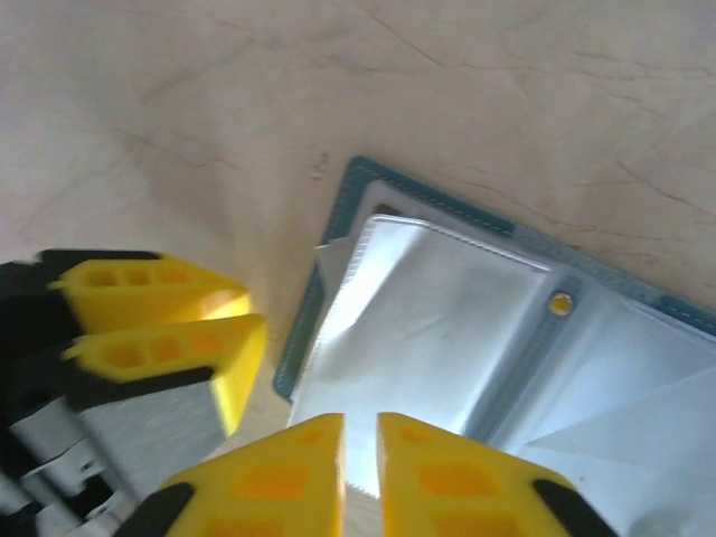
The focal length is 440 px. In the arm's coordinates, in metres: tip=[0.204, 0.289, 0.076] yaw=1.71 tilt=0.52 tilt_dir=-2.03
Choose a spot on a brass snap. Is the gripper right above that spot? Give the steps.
Brass snap: at (559, 304)
Going straight down, the gripper lands at: (423, 362)
Gap right in the image ≈ 0.036 m
Gap up in the image ≈ 0.019 m
Image right, in the arm's axes = (cos(yaw), sin(yaw)) = (cos(1.71), sin(1.71)) = (-0.139, 0.990)
Image up, in the arm's axes = (-sin(yaw), cos(yaw)) = (-0.990, -0.139)
Move = gap right * image right + gap up * image up = 0.036 * (-0.139, 0.990) + 0.019 * (-0.990, -0.139) = (-0.024, 0.033) m
Goal = tip + move = (0.204, 0.289) + (-0.024, 0.033) = (0.180, 0.322) m
Length of the move = sqrt((-0.024)^2 + 0.033^2) = 0.041 m
Lined up (within 0.02 m)? 0.041 >= 0.02, so no
